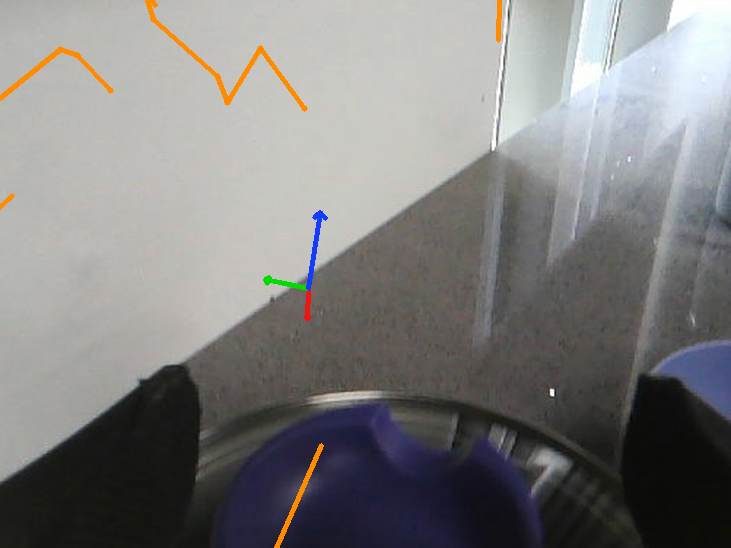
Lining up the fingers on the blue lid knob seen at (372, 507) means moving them 1.1 cm to the left and 6.7 cm down.
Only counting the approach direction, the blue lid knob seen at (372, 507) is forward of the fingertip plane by 5.4 cm.
